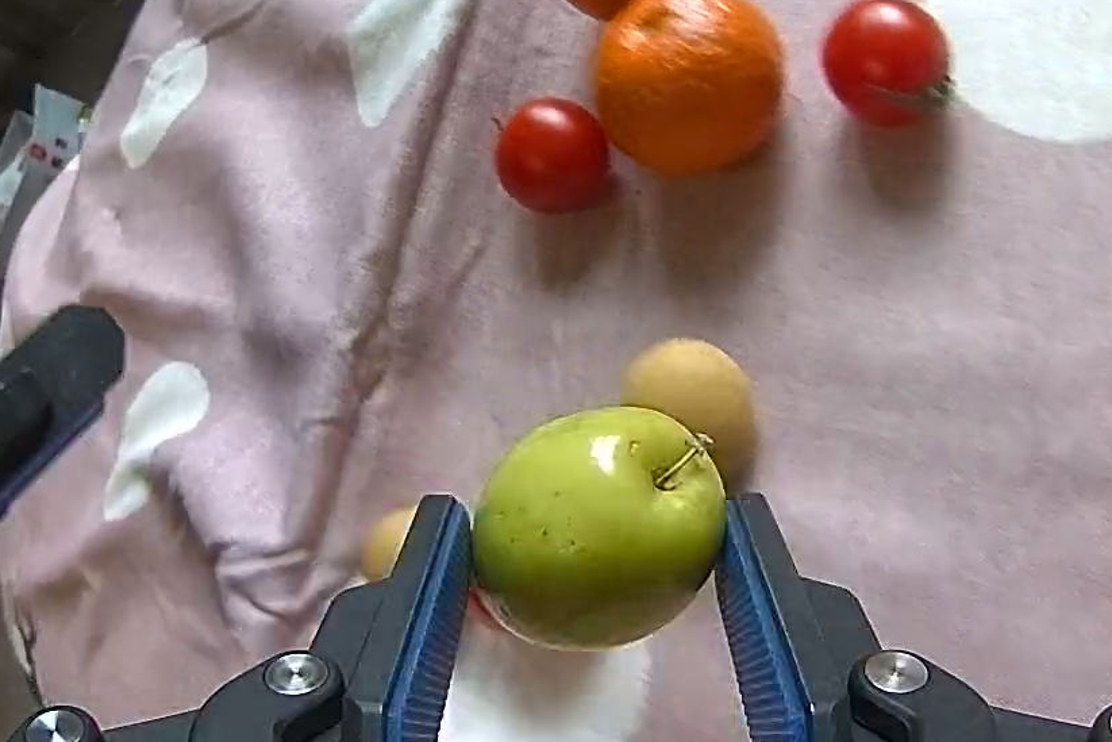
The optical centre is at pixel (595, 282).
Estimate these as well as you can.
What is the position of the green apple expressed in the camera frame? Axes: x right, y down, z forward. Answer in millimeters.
(1, 33, 111)
